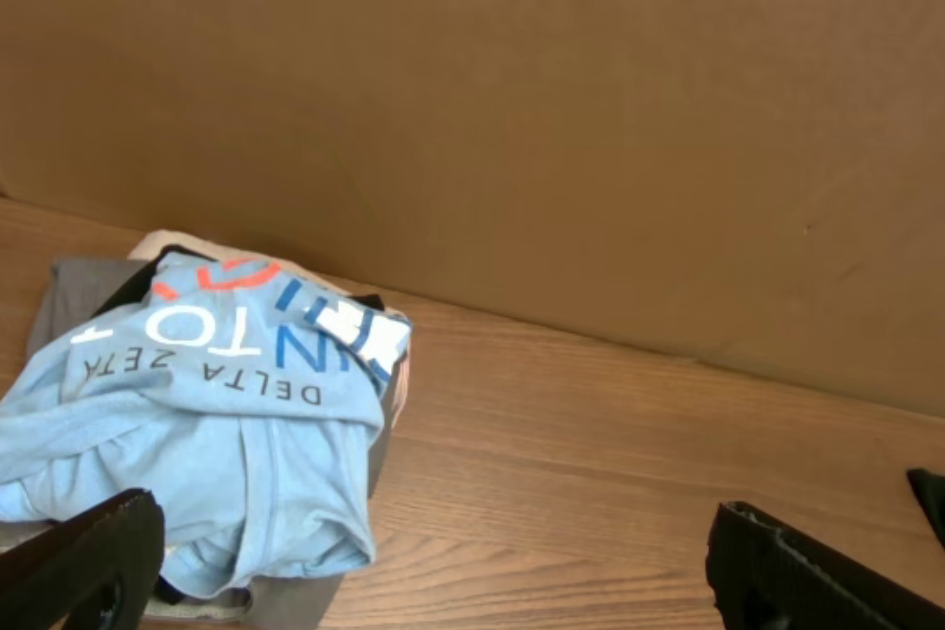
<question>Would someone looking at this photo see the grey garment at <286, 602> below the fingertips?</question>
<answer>yes</answer>
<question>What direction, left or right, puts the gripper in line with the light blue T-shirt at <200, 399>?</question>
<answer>left</answer>
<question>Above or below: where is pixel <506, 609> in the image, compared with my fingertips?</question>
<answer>below</answer>
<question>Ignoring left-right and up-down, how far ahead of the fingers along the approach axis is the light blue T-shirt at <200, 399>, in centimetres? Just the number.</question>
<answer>20.0</answer>
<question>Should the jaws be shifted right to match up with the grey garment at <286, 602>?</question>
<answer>no</answer>
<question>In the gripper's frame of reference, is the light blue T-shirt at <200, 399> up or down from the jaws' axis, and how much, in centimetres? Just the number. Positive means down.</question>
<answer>11.2</answer>
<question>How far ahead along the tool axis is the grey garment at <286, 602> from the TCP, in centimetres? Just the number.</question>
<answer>20.8</answer>
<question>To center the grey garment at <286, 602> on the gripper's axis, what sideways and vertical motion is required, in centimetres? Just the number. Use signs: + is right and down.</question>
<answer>-11.0, 29.3</answer>
